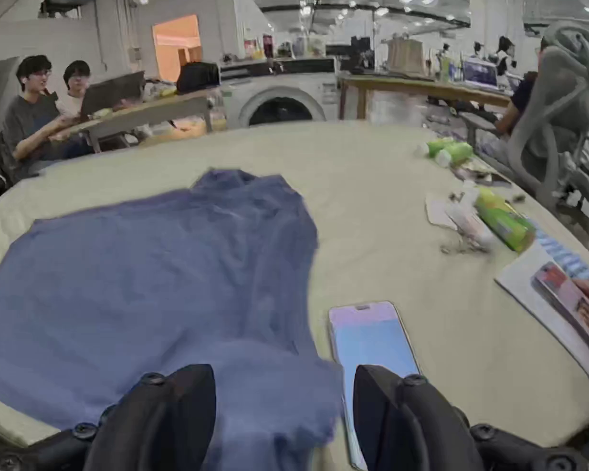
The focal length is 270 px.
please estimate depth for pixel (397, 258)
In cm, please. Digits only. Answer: 32.2
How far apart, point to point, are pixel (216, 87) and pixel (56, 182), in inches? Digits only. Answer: 33.4
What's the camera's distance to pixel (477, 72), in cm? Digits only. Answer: 127.5
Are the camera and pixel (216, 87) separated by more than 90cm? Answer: yes
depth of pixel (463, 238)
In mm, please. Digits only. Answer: 348
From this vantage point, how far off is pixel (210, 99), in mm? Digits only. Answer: 1189
